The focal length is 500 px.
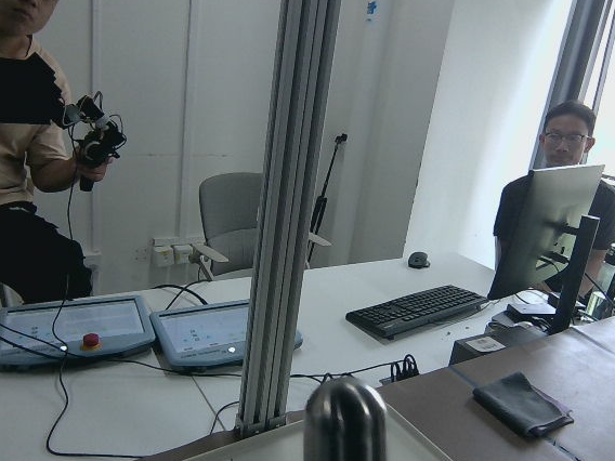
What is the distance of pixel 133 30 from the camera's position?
7.350ft

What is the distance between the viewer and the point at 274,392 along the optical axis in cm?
69.3

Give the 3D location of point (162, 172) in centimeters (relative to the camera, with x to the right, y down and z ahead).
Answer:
(-71.9, -28.8, 251.9)

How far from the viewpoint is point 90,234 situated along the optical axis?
2.43m

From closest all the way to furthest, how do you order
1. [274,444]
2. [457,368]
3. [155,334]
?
1. [274,444]
2. [457,368]
3. [155,334]

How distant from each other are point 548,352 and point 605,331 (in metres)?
0.24

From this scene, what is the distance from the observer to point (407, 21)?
243.8cm

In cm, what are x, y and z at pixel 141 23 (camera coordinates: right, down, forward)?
(-73.4, -91.7, 224.9)

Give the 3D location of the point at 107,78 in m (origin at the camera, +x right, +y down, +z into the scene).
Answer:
(-0.883, -0.673, 2.248)

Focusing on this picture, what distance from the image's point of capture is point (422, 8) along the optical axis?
2370 mm

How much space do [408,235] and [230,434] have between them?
202.5cm

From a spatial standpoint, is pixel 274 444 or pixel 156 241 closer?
pixel 274 444

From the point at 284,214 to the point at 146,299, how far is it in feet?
2.56

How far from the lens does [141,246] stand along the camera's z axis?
2.58m

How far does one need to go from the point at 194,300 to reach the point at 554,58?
2.54 m

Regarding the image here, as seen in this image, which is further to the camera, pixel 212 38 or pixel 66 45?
pixel 212 38

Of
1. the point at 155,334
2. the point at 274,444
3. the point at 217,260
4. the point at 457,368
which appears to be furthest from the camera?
the point at 217,260

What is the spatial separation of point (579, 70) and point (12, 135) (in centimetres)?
283.3

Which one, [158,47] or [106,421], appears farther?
[158,47]

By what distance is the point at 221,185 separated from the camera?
2.12 meters

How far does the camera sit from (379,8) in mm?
2455

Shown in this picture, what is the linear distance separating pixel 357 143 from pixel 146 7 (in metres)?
1.20

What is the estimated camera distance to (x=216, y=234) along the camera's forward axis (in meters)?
2.16
